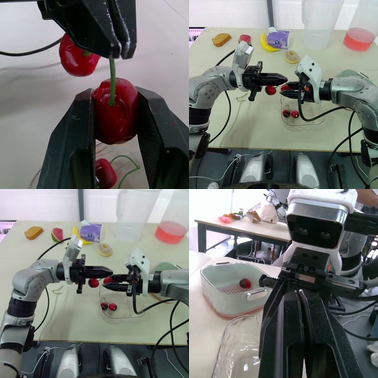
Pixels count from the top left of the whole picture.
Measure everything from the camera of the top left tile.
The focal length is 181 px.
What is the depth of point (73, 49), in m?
0.10
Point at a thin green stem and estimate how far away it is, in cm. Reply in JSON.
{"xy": [112, 79], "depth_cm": 7.7}
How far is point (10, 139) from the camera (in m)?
0.24
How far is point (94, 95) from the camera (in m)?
0.08
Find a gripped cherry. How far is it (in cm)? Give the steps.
Position in the image: (114, 115)
Endpoints: (94, 102), (137, 100)
Span in pixels = sqrt((137 - 94)^2 + (102 - 100)^2) = 43 px
Actual span ≈ 1.9 cm
Depth = focal length * actual span / span in pixels = 181 * 1.9 / 43 = 8.0 cm
